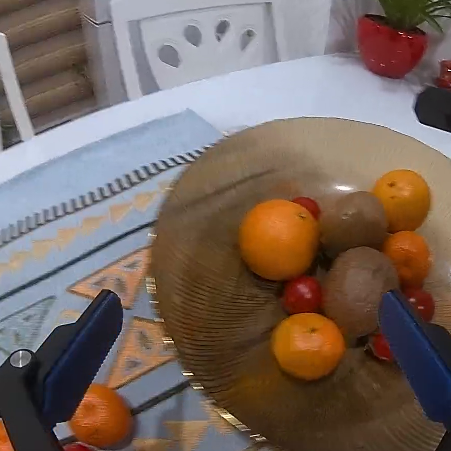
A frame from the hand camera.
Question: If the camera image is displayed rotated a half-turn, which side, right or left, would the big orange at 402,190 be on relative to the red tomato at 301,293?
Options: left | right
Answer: left

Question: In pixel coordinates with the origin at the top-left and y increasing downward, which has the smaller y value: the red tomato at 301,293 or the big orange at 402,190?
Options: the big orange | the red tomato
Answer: the big orange

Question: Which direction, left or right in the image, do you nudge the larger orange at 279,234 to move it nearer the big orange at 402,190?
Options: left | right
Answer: right

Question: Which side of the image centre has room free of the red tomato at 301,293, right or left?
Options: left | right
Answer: left

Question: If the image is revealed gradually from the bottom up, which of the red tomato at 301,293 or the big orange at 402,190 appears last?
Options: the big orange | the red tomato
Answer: the big orange

